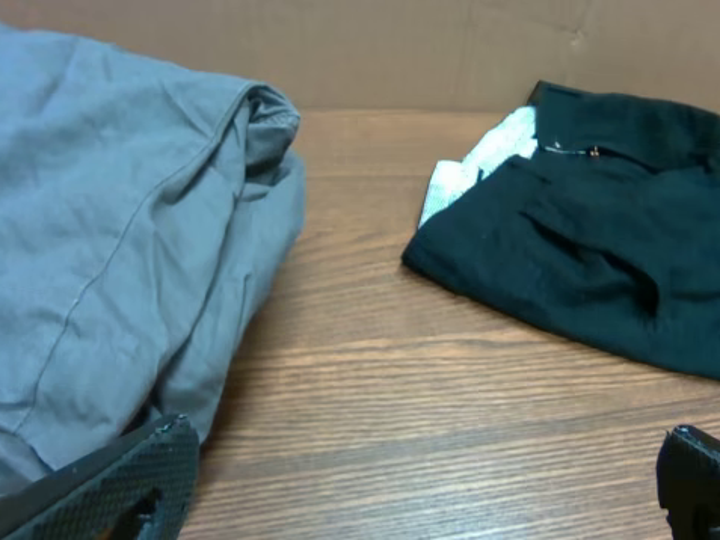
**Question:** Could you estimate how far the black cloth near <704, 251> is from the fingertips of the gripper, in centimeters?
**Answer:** Distance is 36.4 cm.

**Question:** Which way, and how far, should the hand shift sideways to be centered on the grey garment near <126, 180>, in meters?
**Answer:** 0.129 m to the left, roughly.

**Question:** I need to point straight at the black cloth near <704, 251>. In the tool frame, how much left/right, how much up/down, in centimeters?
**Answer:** Go 21.5 cm to the right and 8.4 cm down.

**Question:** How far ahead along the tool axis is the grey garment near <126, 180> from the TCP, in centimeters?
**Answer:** 12.9 cm ahead.

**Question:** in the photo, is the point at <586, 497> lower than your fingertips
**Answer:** Yes.

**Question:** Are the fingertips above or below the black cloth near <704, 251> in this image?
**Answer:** In the image, the fingertips are below the black cloth near <704, 251>.

